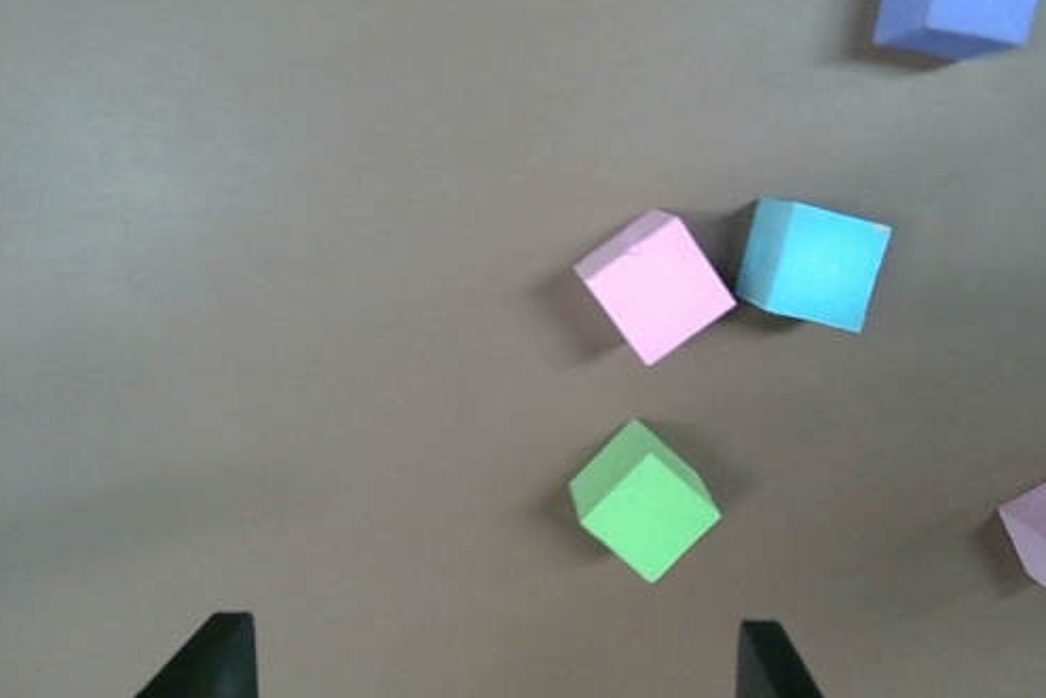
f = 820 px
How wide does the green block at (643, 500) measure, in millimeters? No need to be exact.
81 mm.

